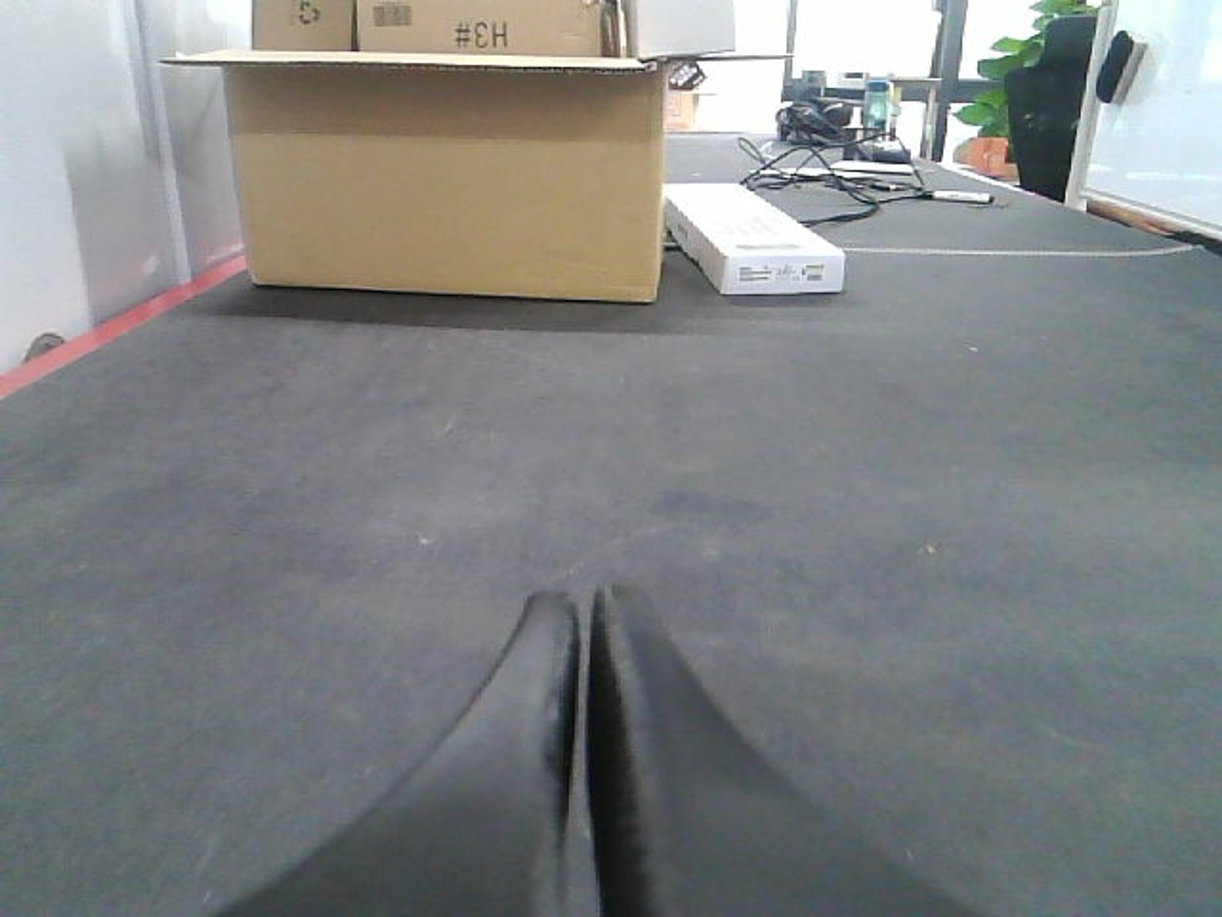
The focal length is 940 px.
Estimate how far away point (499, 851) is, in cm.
6.6
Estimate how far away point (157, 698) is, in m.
0.396
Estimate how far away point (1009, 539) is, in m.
0.530
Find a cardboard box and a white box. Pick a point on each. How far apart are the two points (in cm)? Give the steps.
Cardboard box: at (434, 172), depth ≈ 99.0 cm
White box: at (749, 247), depth ≈ 109.0 cm
Difference in the image plane ≈ 35.2 cm
Depth difference = 109.0 - 99.0 = 10.0 cm
Total distance = sqrt(difference in the image plane^2 + depth difference^2) = sqrt(35.2^2 + 10.0^2) = 36.6 cm
